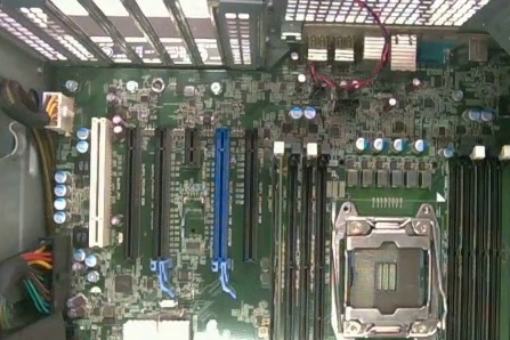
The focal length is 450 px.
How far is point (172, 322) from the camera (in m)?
0.308
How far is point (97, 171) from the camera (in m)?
0.301
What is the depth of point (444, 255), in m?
0.320
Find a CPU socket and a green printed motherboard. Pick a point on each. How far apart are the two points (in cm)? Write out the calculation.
CPU socket: pixel (387, 267), depth ≈ 31.6 cm
Green printed motherboard: pixel (252, 213), depth ≈ 31.6 cm
Offset across the image ≈ 10.2 cm
Depth offset = 31.6 - 31.6 = 0.0 cm
Total distance = √(offset across the image² + depth offset²) = √(10.2² + 0.0²) = 10.2 cm
